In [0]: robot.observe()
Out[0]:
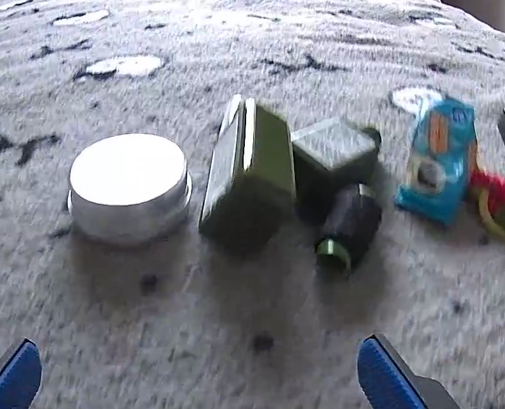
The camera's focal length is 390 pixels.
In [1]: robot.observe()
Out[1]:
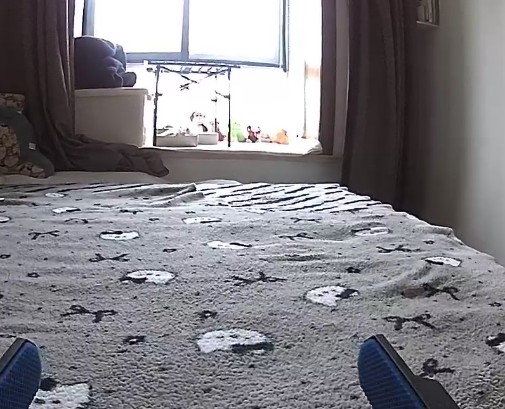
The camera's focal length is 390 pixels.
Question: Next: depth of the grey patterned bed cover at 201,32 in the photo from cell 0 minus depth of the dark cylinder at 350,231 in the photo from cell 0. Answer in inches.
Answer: roughly 10.5 inches

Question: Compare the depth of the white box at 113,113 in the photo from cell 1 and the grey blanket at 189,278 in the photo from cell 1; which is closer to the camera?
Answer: the grey blanket

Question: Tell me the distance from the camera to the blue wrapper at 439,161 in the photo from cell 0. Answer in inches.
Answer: roughly 9.4 inches

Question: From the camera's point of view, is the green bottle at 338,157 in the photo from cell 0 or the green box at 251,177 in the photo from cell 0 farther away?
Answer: the green bottle

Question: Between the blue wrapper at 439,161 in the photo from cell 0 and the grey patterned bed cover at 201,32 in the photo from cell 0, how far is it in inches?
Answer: roughly 13.4 inches

